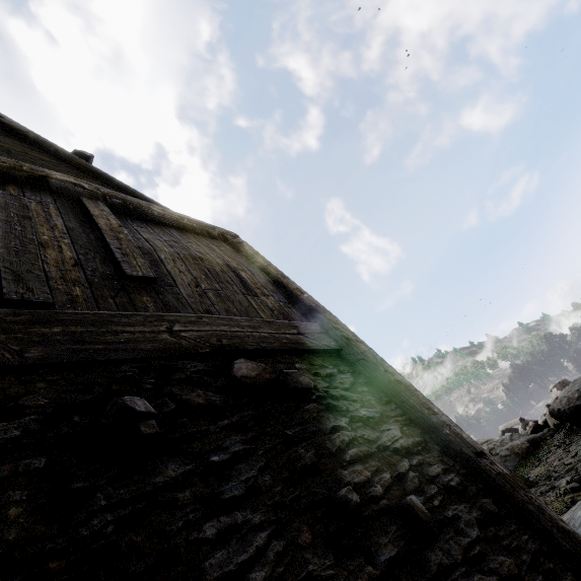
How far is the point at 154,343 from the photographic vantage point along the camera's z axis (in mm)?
2047

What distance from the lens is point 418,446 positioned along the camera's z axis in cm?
256

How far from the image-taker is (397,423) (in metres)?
2.73

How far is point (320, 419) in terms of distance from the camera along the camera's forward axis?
89.6 inches

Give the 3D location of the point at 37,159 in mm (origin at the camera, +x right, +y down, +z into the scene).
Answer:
(-3159, -1628, 3971)

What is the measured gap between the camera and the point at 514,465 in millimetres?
9831

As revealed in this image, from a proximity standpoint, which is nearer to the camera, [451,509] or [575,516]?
[451,509]

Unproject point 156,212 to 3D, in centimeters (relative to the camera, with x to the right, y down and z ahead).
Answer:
(-169, -98, 405)

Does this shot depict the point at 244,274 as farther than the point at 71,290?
Yes

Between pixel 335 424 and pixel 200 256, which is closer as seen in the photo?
pixel 335 424

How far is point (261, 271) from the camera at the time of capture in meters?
4.29

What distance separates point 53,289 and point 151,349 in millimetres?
746

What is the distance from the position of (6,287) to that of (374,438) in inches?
99.5

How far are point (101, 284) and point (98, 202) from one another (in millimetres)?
1638

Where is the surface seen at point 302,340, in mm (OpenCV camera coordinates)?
(115, 475, 3103)

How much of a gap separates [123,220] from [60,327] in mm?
2170

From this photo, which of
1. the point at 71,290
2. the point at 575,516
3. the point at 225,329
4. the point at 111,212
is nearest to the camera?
the point at 71,290

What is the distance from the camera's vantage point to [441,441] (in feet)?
9.02

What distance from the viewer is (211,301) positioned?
293 cm

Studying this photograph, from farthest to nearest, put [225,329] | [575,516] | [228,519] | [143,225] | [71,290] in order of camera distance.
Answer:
1. [575,516]
2. [143,225]
3. [225,329]
4. [71,290]
5. [228,519]

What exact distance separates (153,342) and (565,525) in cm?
319

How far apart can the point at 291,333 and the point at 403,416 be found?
122 cm

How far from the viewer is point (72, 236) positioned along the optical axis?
2.66 m
